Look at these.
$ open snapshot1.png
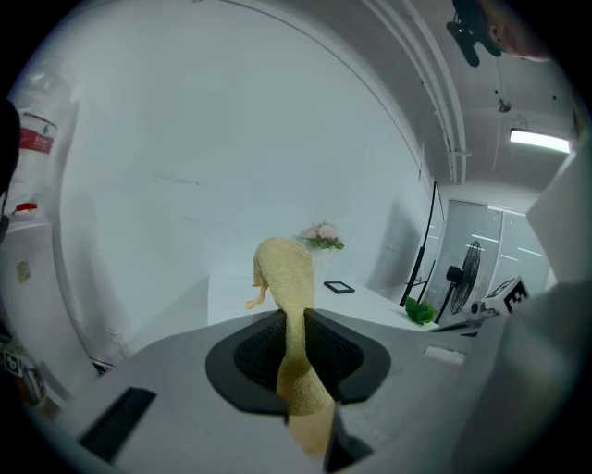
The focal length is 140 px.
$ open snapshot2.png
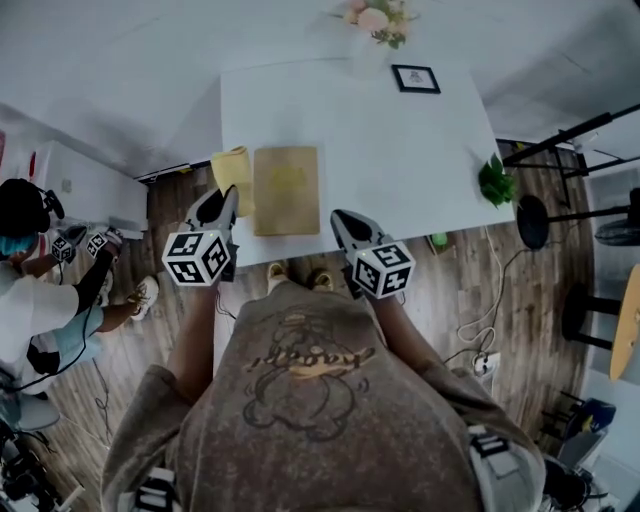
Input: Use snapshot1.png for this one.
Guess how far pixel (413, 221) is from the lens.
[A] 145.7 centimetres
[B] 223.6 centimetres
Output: A
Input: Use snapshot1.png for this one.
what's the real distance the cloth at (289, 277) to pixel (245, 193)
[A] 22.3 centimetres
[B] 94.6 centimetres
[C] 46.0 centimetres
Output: C
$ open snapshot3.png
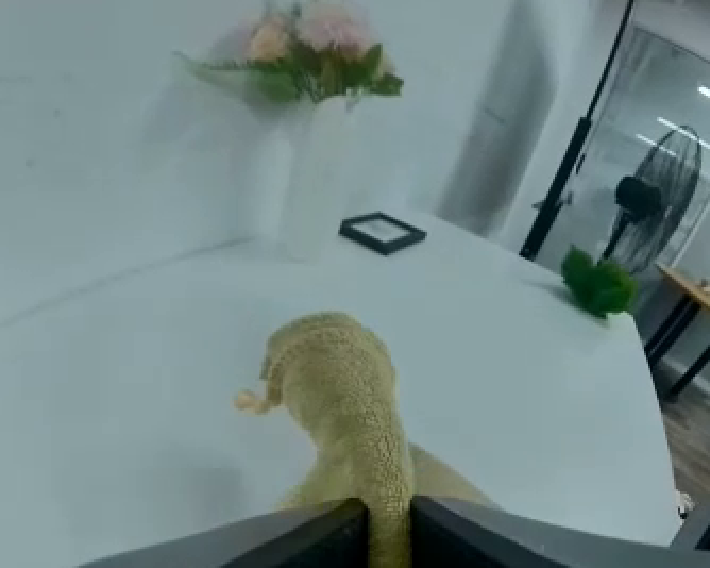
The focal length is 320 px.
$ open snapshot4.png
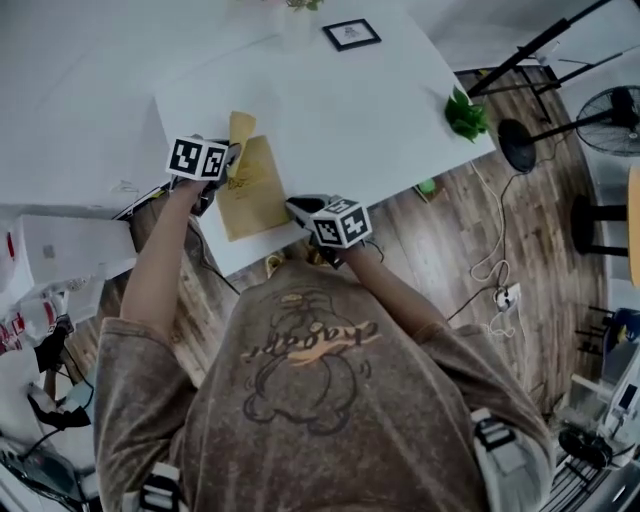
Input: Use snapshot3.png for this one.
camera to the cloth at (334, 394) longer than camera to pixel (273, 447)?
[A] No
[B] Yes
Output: A
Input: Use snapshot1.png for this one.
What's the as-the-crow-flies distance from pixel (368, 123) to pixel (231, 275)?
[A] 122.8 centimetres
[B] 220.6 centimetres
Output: A
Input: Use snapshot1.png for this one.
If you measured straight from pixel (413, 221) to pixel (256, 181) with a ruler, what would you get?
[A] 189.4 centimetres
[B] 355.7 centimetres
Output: A
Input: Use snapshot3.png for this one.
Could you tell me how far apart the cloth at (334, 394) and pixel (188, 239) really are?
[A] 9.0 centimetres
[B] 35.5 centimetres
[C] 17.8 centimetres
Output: B
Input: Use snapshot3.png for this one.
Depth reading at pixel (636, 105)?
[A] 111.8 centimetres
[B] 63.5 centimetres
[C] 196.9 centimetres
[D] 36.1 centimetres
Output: C
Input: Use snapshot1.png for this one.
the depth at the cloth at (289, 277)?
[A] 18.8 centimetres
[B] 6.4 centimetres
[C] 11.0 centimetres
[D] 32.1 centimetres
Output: C
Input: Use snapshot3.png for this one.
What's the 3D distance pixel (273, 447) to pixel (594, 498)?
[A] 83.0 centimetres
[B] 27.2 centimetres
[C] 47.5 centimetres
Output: B
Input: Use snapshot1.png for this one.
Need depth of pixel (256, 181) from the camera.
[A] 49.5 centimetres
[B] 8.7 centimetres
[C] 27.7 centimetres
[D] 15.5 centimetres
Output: A
